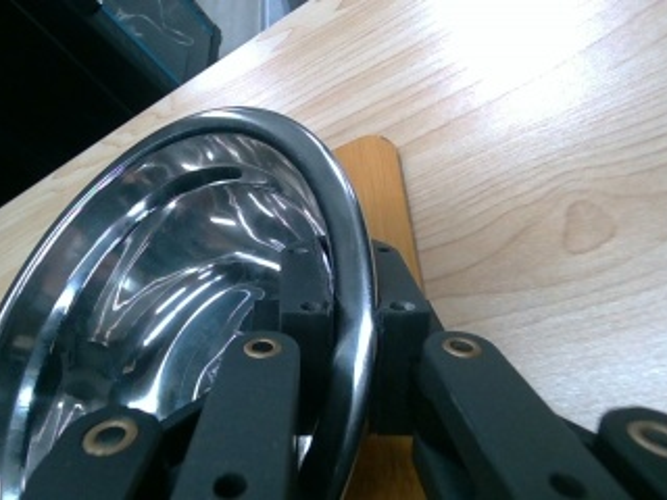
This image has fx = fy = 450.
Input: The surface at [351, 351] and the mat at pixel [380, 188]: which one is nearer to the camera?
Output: surface at [351, 351]
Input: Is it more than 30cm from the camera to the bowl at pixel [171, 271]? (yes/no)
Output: no
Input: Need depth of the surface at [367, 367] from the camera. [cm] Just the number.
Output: 7.7
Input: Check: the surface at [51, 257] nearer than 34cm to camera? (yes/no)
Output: yes
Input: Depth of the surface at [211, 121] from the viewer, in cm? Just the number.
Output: 14.9
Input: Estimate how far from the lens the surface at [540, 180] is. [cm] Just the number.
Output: 12.9
